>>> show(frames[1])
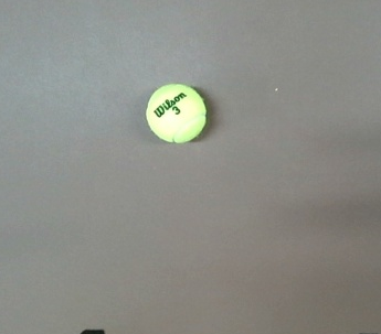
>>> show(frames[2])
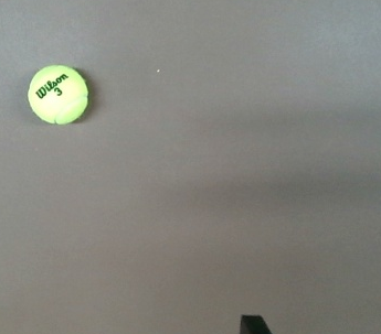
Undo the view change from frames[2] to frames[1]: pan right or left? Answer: right
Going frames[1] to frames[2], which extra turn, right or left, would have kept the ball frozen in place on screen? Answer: left
